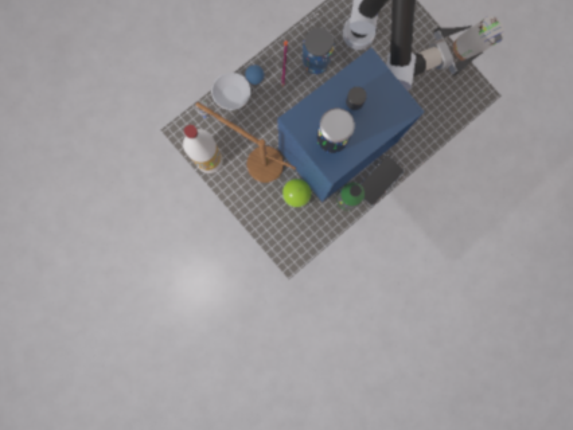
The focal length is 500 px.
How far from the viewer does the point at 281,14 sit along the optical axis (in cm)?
238.7

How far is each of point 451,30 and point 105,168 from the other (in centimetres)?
159.2

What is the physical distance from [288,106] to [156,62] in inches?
43.98

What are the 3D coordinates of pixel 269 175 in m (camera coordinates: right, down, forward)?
(-0.047, -0.114, 1.451)

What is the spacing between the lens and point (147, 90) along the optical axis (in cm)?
233.9

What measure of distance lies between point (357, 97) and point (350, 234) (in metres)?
1.184

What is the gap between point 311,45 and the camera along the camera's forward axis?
4.498ft

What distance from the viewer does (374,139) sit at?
118.1 cm

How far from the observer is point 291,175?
1465 millimetres

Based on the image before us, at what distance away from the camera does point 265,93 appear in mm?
1493

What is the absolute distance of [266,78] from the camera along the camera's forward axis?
1498mm

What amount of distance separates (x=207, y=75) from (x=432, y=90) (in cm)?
119.8

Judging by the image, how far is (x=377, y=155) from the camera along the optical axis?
1467mm

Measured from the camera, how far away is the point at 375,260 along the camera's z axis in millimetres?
2257

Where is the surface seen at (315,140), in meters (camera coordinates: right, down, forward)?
(0.069, -0.175, 1.180)

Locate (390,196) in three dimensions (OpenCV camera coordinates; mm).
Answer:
(483, -84, 2290)
